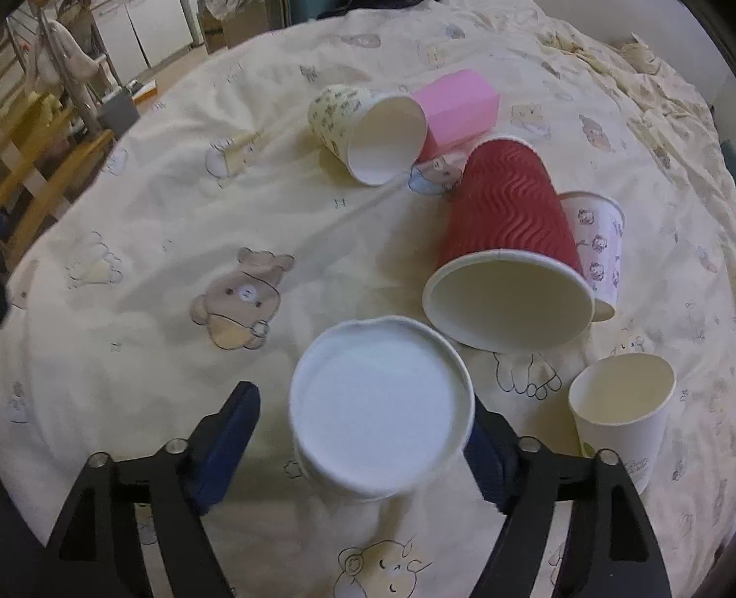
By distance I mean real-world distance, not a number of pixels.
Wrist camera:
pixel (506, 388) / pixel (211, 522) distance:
7 inches.
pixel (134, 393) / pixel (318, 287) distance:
5 inches.
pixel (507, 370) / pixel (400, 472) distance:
5 inches.
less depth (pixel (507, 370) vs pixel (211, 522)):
Pixel (211, 522).
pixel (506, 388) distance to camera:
6 inches.
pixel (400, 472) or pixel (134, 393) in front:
Pixel (400, 472).
